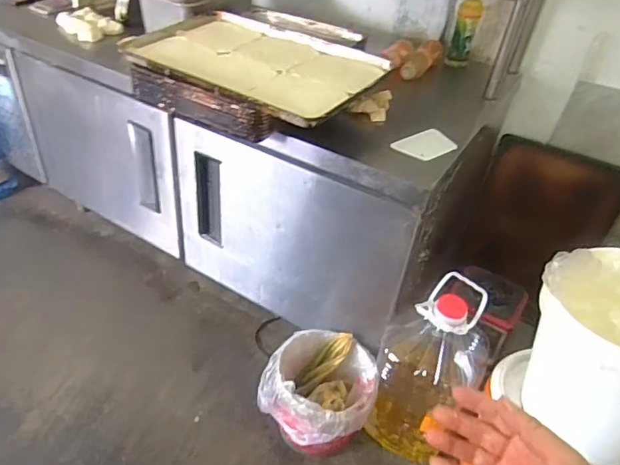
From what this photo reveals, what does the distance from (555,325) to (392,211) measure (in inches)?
15.74

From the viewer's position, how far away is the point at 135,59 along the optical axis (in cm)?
121.8

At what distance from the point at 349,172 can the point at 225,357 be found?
84.8 centimetres

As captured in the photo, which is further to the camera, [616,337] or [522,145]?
[522,145]

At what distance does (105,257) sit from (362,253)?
121.4 centimetres

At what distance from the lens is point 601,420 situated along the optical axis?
104.5 cm

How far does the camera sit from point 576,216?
1737mm

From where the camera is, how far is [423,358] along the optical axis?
4.567 feet

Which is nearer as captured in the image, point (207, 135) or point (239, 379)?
point (207, 135)

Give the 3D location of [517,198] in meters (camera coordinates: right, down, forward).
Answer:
(0.695, -0.115, 1.790)

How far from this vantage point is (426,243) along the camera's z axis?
133.1cm

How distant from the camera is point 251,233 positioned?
4.981ft

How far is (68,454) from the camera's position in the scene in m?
1.356

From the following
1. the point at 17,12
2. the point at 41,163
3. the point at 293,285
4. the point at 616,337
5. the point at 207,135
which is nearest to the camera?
the point at 616,337

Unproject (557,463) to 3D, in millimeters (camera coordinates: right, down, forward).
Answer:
(173, 163, 376)

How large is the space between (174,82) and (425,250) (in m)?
0.767

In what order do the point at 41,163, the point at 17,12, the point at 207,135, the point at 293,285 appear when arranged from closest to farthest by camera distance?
the point at 207,135 → the point at 293,285 → the point at 17,12 → the point at 41,163

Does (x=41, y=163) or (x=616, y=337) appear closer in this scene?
(x=616, y=337)

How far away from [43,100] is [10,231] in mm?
633

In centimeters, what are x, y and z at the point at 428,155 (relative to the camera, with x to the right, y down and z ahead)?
(26.7, -17.4, 118.4)

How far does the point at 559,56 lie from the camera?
159.7cm

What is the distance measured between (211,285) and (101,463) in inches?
29.43

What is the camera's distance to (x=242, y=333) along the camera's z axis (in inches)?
69.83
